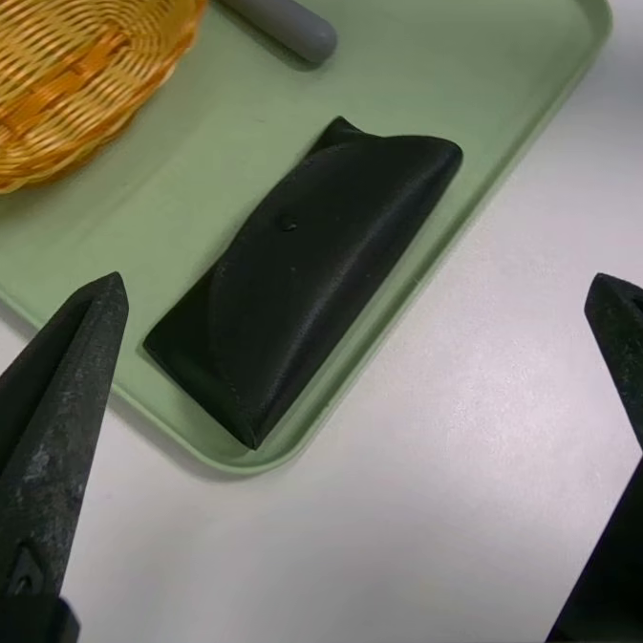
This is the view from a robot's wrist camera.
the black pouch at (242, 342) physical width (millimeters): 66
the black pouch at (242, 342) longest visible dimension (millimeters): 161
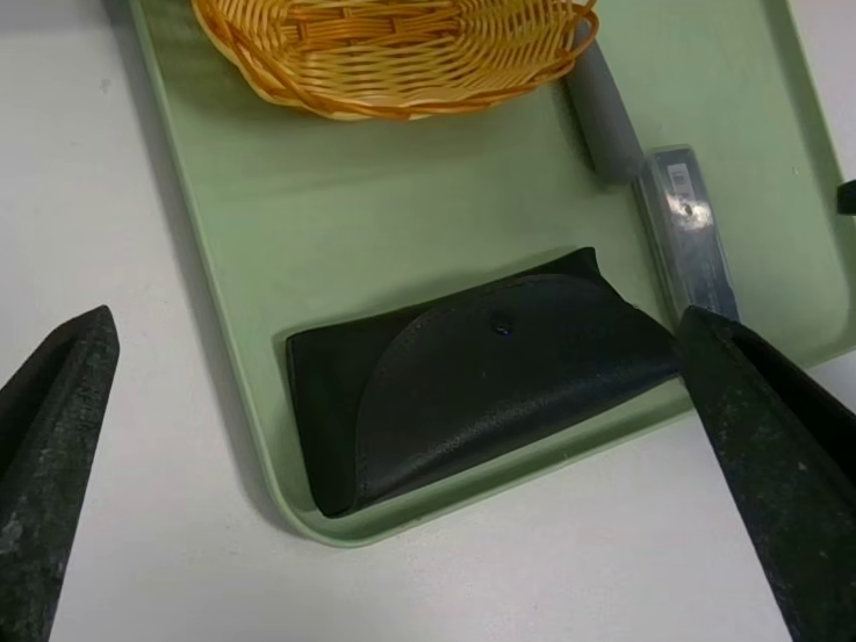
the black fabric pouch at (441, 382) physical width (millimeters): 65
